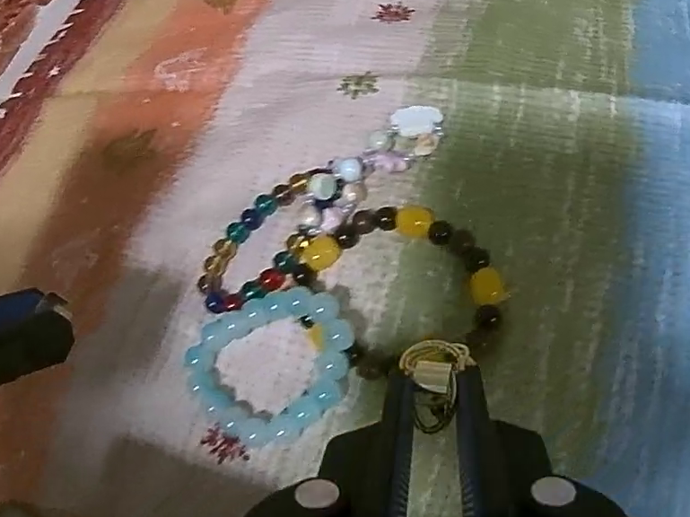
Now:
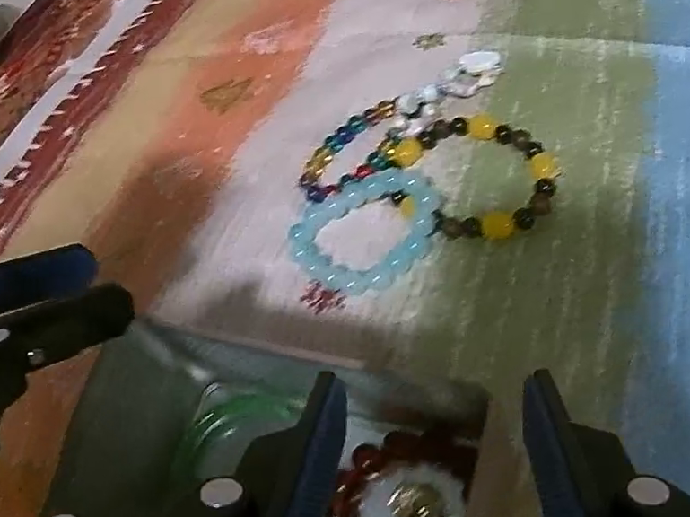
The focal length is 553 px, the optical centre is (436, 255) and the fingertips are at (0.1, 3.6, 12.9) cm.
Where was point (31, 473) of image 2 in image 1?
out of view
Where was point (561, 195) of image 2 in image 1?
[508, 326]
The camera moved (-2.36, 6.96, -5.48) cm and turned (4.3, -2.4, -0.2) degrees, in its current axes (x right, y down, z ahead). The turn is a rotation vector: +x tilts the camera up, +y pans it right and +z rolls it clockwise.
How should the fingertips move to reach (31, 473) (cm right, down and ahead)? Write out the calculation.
Same point in image 1: out of view, so can't triangulate
Depth by eye ~ 22.1 cm
Right of the camera ~ -21.9 cm
Down from the camera ~ 11.8 cm
From the fingertips = (right, down, depth) - fingertips = (-21.9, 11.8, 22.1) - (0.1, 3.6, 12.9) = (-22.0, 8.2, 9.2) cm
Between the fingers? no
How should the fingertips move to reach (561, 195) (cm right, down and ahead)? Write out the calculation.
Same point in image 1: (508, 326)
Lens distortion: small
Corrected for the turn = (508, 326) rotated by (-4.3, 2.4, 0.2) degrees = (532, 370)
Parallax in y = 370 - 195 = 175 px
Pixels from centre = 370 - 255 = 115 px
Depth = (focal length * move down - pixels from centre * move ahead) / parallax = (553 * 6.96 - 115 * (-5.48)) / 175 = (3848.88 - (-630.2)) / 175 = 4479.08 / 175 = 25.6 cm
Right of the camera ~ 5.9 cm
Down from the camera ~ -2.9 cm
From the fingertips = (right, down, depth) - fingertips = (5.9, -2.9, 25.6) - (0.1, 3.6, 12.9) = (5.8, -6.5, 12.7) cm
Between the fingers? no
